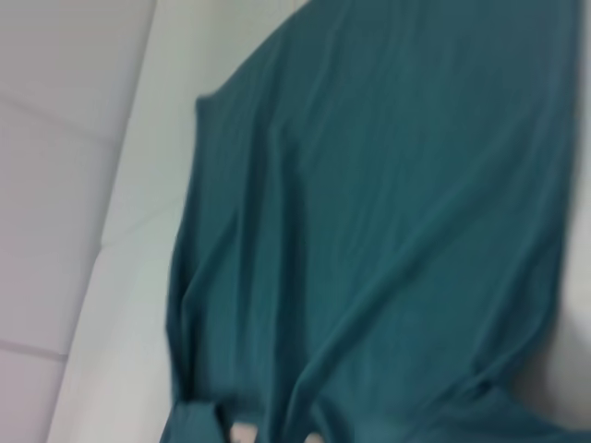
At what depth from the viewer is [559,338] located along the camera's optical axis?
285mm

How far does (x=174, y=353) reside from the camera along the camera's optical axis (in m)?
0.578

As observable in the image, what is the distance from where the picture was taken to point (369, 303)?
0.382m

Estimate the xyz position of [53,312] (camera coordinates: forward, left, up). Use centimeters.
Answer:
(97.3, 42.6, -15.2)

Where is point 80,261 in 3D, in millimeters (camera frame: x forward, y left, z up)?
(1020, 397, -67)

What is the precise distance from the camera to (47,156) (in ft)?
3.334

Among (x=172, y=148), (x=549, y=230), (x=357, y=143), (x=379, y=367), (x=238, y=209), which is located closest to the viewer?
(x=549, y=230)

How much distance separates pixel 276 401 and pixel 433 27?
312 mm

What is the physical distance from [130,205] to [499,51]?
695mm

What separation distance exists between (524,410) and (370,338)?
115mm

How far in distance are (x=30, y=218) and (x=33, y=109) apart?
199 millimetres

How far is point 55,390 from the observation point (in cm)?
94.3

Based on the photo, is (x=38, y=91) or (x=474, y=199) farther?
(x=38, y=91)

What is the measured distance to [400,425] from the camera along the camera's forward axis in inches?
13.22

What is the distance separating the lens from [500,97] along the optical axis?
1.191 feet

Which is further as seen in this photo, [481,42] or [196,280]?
[196,280]

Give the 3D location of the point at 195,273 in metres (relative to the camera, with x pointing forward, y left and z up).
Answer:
(0.611, 0.115, -0.054)

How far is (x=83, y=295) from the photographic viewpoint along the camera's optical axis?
1.003 metres

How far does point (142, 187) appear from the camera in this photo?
2.969 ft

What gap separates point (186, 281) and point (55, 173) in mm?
520

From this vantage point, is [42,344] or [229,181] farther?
[42,344]

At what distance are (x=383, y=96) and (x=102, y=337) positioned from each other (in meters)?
0.591

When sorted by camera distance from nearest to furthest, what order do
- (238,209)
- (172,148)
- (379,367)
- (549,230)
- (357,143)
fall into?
1. (549,230)
2. (379,367)
3. (357,143)
4. (238,209)
5. (172,148)
